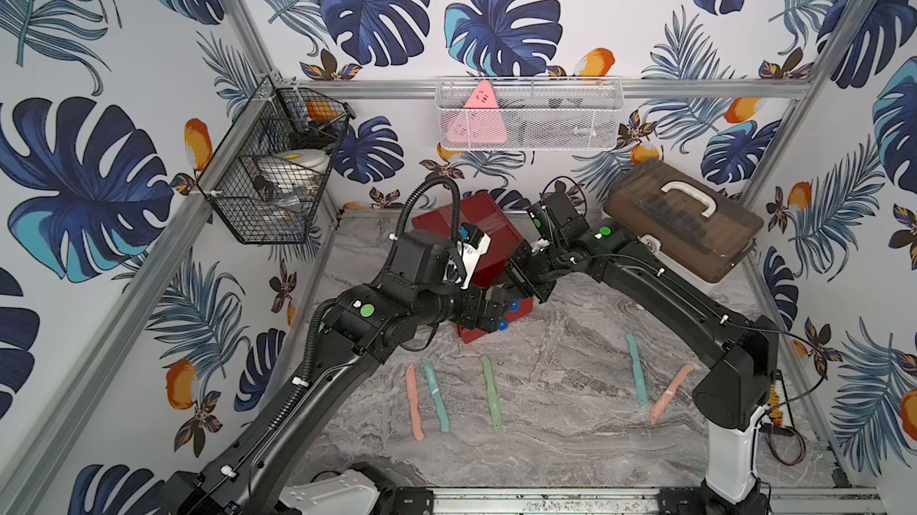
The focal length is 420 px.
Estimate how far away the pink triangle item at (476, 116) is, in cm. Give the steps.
Endpoints: (476, 87), (476, 144)
Actual size ≈ 11.7 cm
Size in the image = 144 − 87 = 57 px
Distance = focal length × actual size ÷ size in the image = 420 × 11.7 ÷ 57 = 86.2 cm
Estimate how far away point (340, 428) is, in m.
0.859
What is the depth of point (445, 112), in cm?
95.0
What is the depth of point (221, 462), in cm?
39.6
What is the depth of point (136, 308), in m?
0.573
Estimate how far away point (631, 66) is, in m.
0.936
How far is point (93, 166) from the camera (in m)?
0.551
